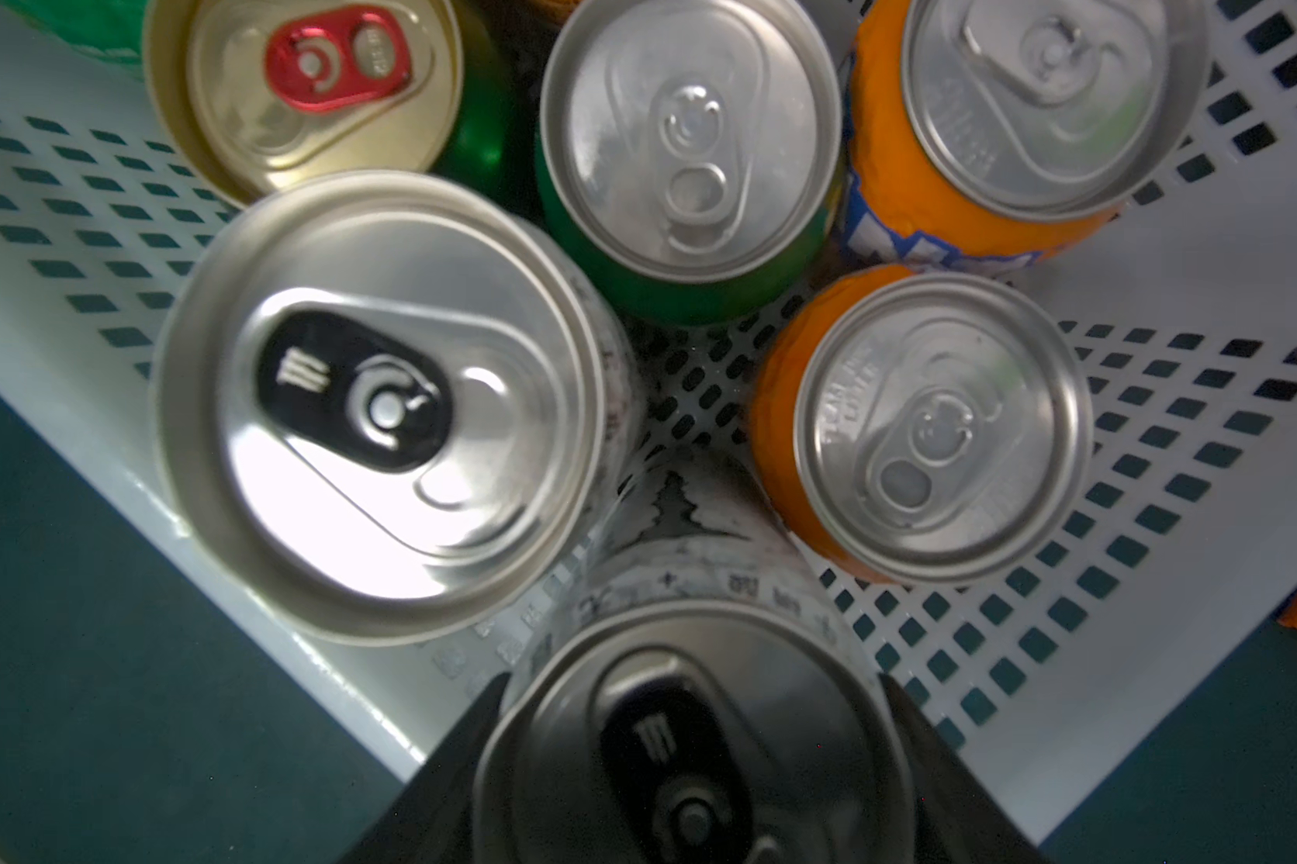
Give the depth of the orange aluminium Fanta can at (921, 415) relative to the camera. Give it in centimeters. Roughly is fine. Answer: 10
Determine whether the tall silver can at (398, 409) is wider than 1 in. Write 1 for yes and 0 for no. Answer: 1
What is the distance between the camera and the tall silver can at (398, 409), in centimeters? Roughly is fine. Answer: 6
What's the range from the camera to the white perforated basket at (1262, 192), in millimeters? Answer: 144
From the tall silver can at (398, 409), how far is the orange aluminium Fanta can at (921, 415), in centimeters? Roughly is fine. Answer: 9
